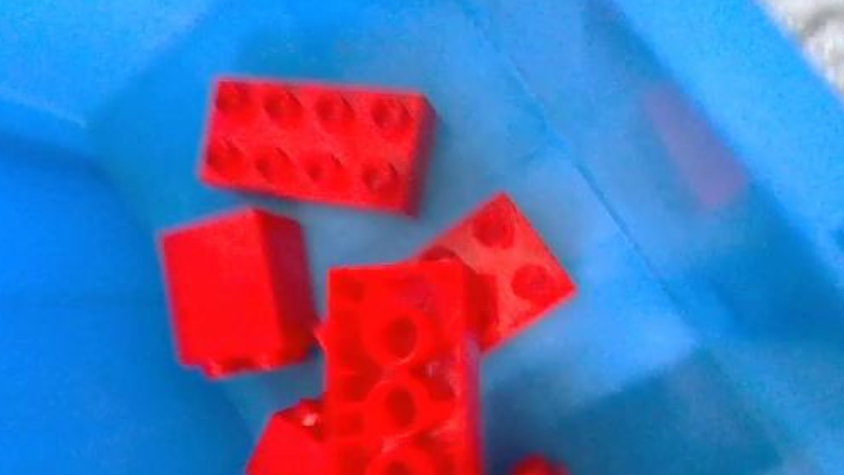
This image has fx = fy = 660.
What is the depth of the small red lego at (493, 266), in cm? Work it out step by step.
True size ~ 3.0 cm
Opposite edges: (463, 221), (531, 321)
Size in the image = sqrt((531 - 463)**2 + (321 - 221)**2) = 121 px
Depth = focal length * true size / size in the image = 660 * 3.0 / 121 = 16.4 cm
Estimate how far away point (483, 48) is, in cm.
18.7
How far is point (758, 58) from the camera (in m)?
0.071
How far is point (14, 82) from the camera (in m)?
0.199
